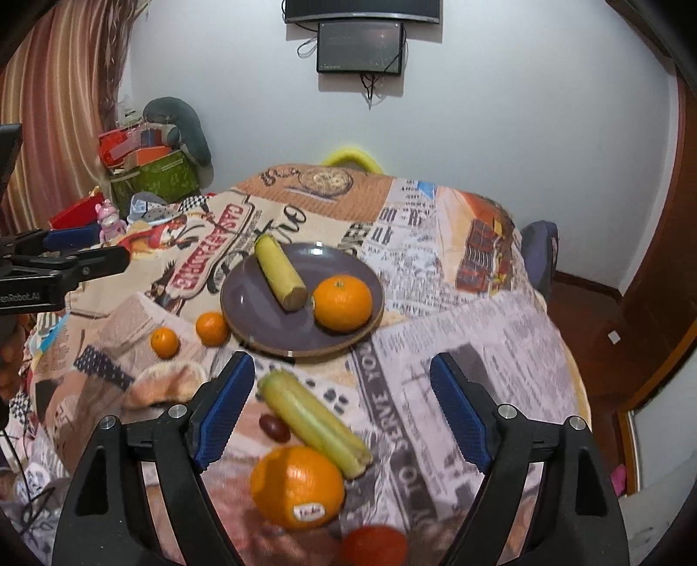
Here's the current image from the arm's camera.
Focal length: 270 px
1. Is the spot at pixel (223,137) or the spot at pixel (265,398) the nearer one? Tell me briefly.
The spot at pixel (265,398), I think.
2. Depth reading at the spot at pixel (314,237) in cm? Tell me briefly.
It's about 46.0 cm away.
3. I'm trying to figure out if the spot at pixel (324,500) or the spot at pixel (467,472) is closer to the camera. Which? Tell me briefly.
It's the spot at pixel (324,500).
4. What's the camera depth reading for the spot at pixel (536,297) in cm? Tell me briefly.
39.2 cm from the camera.
5. The spot at pixel (380,288) is how far from the camera in cm? Tell me briefly.
Its depth is about 32.5 cm.
6. How far is it from the spot at pixel (380,288) over to the spot at pixel (467,472) in cm? Tell me briefly.
22.9 cm or so.
